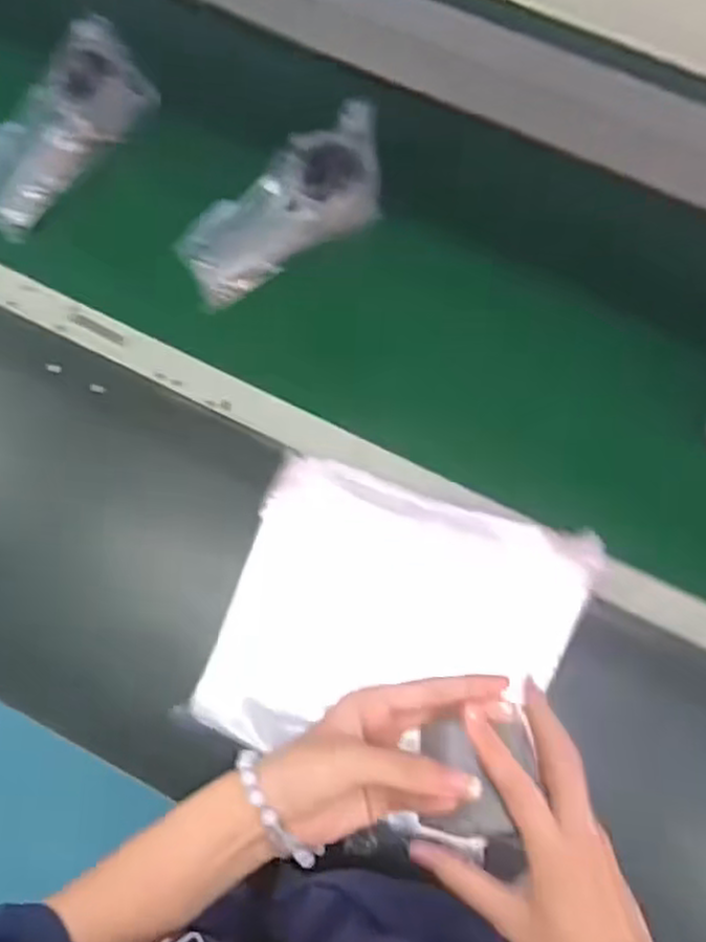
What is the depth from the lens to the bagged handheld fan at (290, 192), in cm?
64.0
